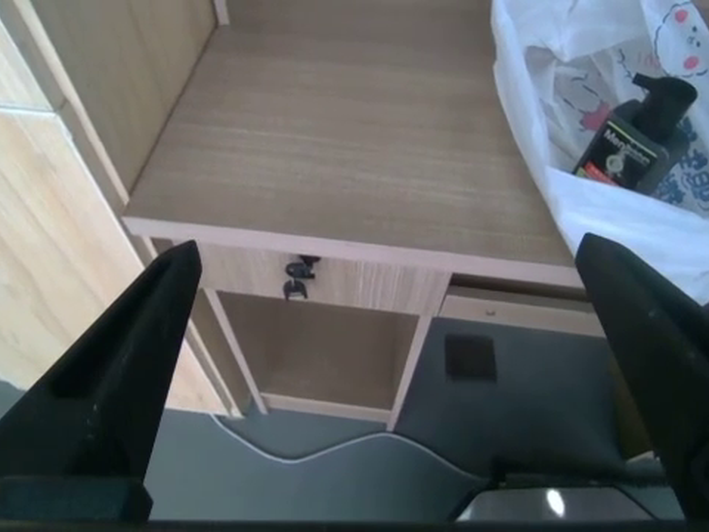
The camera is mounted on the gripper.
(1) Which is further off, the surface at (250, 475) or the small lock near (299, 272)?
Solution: the surface at (250, 475)
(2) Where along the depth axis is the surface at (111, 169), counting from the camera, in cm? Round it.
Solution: 43 cm
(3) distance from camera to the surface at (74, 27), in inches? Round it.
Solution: 14 in
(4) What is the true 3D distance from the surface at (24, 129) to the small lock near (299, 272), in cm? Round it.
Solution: 26 cm
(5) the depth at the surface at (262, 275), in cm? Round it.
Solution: 52 cm
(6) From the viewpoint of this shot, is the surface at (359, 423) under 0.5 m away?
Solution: no
